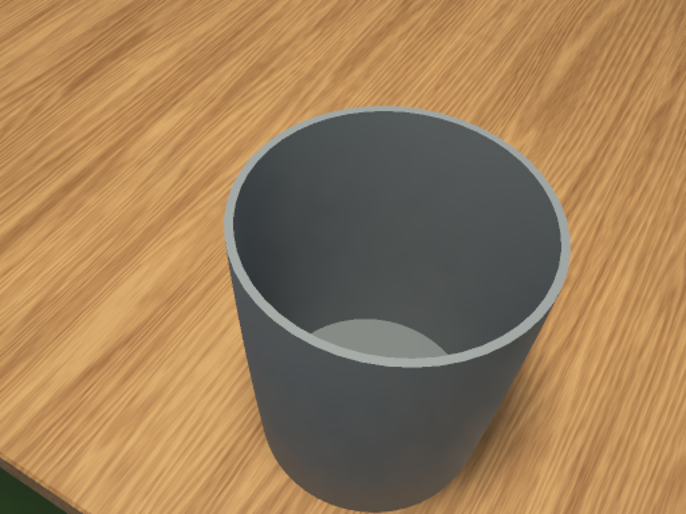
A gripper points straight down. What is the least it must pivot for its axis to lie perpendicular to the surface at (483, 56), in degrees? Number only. 0
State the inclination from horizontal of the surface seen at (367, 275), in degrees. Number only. 86
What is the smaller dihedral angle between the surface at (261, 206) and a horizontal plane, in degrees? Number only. 88
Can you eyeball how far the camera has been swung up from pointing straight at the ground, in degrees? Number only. 39
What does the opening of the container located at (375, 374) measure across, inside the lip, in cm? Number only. 13.3
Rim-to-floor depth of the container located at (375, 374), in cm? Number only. 15.7
